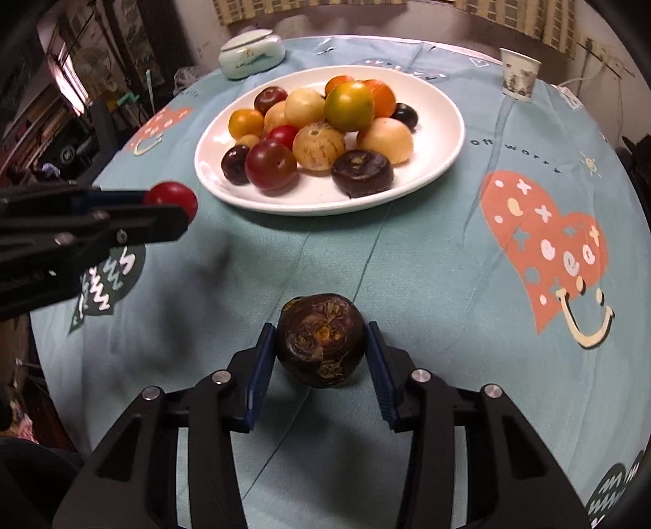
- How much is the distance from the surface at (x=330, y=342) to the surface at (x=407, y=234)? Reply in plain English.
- Around 3.7 in.
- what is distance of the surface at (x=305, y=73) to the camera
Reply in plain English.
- The surface at (x=305, y=73) sits about 10.0 in away.
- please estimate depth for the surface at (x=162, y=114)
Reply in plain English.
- About 13.8 in from the camera.
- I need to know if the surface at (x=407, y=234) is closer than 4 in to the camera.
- no
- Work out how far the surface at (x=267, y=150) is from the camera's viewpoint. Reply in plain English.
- About 6.4 in.
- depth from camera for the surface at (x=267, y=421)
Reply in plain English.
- It's about 4.8 in away.
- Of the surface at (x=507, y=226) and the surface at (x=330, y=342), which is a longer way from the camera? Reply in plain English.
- The surface at (x=507, y=226), by depth.
